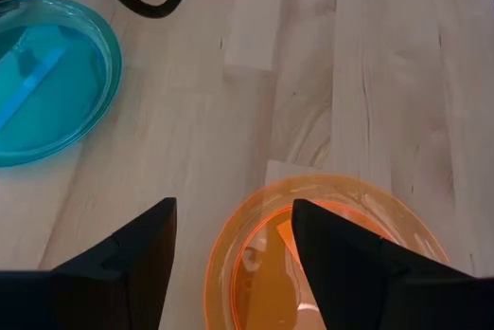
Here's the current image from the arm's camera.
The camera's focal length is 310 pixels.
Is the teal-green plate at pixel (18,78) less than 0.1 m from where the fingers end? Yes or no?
no

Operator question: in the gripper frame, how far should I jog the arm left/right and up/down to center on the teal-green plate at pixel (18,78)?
0.166 m to the left; 0.035 m up

